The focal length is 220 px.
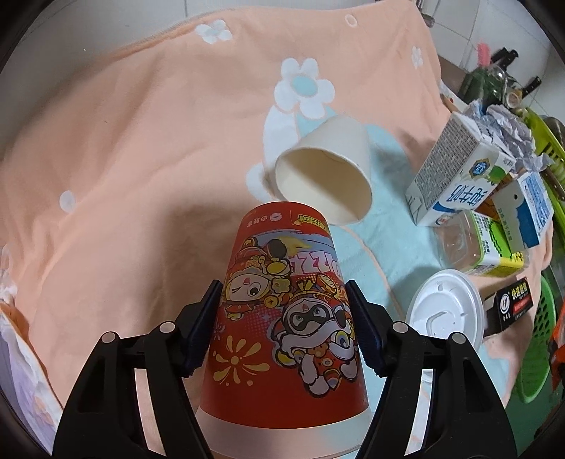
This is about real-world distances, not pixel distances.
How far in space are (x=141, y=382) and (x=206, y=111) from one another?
24.6cm

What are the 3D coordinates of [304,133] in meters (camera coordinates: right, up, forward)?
(0.023, 0.109, 0.235)

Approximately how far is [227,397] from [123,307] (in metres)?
0.126

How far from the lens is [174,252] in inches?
6.09

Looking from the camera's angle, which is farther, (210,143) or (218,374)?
(210,143)

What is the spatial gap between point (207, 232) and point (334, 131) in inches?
4.99

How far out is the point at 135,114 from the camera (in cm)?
14.6

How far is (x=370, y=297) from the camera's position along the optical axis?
148 millimetres

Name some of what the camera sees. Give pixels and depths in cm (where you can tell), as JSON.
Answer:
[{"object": "red cartoon paper cup", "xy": [286, 325], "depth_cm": 7.3}, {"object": "small black box", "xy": [512, 300]}, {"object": "plain white paper cup", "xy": [327, 177], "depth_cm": 16.2}, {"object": "white plastic lid", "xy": [445, 311], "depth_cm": 14.1}]

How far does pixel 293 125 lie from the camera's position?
0.241 m

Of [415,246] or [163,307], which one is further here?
[415,246]

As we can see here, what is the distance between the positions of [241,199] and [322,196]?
70 mm

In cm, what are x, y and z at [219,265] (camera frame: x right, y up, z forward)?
(-4.7, -2.8, 15.3)

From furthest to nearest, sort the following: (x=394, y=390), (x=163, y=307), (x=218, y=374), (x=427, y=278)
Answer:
(x=427, y=278), (x=163, y=307), (x=218, y=374), (x=394, y=390)

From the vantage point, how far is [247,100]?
211mm

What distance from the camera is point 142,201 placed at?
172 mm

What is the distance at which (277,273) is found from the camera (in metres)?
0.088

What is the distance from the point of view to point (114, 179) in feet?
0.537
